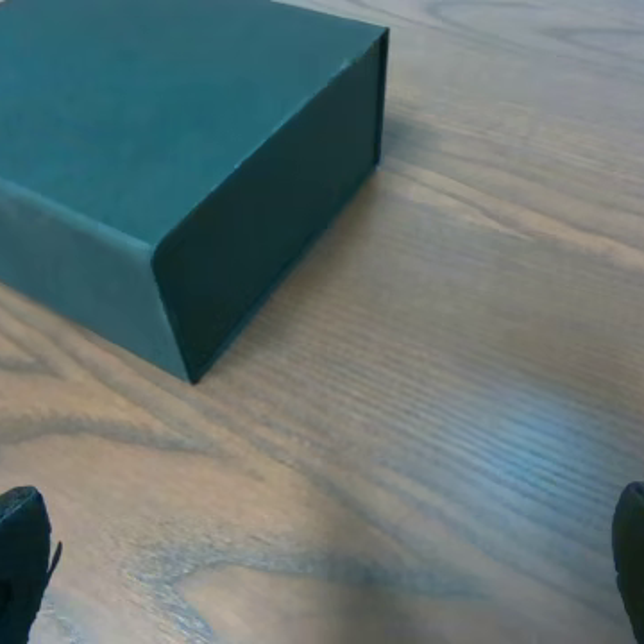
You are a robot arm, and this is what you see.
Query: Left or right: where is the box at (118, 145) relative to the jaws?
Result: I'm going with left.
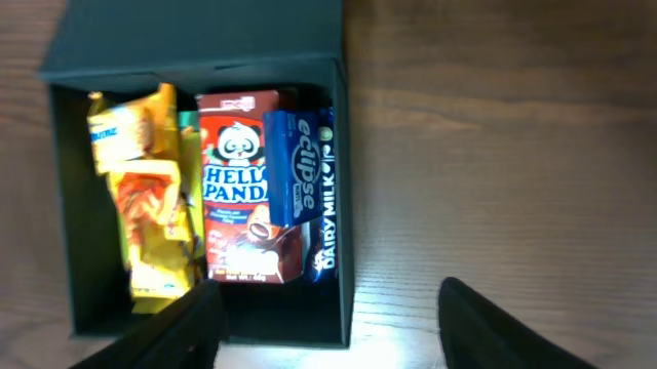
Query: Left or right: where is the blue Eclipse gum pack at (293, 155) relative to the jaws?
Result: I'm going with left.
